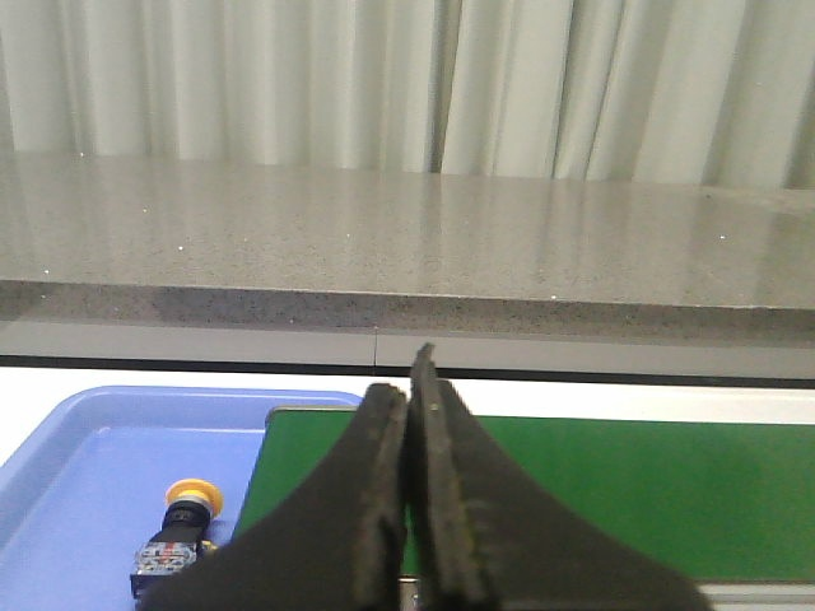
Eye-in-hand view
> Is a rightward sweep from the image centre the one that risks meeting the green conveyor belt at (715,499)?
yes
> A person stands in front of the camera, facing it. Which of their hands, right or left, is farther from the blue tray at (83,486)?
left
